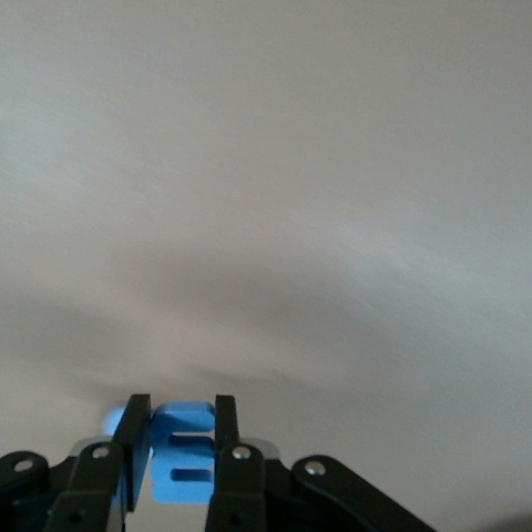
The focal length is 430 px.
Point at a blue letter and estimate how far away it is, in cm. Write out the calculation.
Location: (183, 449)
Edge pixels: (182, 402), (182, 503)
Size in pixels = 503 - 402 = 101 px
Physical size ≈ 3.7 cm
Depth = focal length * physical size / size in pixels = 430 * 3.7 / 101 = 15.8 cm
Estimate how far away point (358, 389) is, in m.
0.236
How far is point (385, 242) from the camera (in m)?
0.227
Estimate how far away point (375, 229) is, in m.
0.226
